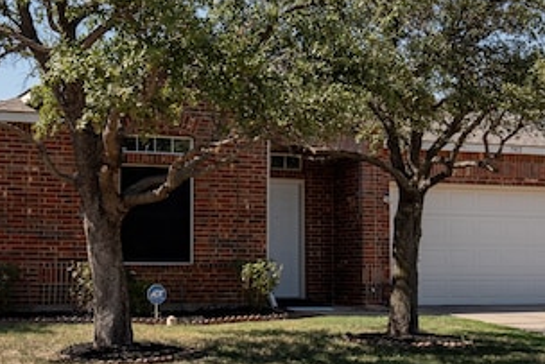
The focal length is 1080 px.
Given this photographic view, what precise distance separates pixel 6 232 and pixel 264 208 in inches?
173

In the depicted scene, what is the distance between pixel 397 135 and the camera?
14.5 metres

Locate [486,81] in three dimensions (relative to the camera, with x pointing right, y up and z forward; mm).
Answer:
(2696, 1264, 13705)

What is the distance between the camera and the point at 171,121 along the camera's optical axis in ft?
37.9

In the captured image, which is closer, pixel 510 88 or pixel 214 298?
pixel 510 88

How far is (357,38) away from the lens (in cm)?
1134

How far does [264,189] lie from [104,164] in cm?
603

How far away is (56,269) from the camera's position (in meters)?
17.0

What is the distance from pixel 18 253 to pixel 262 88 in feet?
25.0

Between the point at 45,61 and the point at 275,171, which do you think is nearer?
the point at 45,61

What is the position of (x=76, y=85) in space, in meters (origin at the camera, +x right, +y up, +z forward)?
(-2.18, 1.08, 11.96)

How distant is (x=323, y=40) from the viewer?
1109 centimetres

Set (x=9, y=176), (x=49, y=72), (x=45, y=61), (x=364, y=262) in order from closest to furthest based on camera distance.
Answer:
(x=49, y=72), (x=45, y=61), (x=9, y=176), (x=364, y=262)

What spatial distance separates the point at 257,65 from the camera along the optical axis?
34.4 ft

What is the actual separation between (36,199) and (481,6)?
25.0 ft

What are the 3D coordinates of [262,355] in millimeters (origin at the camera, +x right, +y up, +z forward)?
(-121, -2113, 13110)

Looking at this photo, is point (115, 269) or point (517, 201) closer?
point (115, 269)

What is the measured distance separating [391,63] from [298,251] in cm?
921

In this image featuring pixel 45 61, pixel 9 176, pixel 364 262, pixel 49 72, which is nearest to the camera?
pixel 49 72

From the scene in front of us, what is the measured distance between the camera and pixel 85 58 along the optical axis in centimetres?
971

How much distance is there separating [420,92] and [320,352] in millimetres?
3461

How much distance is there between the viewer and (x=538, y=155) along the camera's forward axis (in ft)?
71.1

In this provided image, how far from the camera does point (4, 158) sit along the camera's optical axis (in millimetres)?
16778
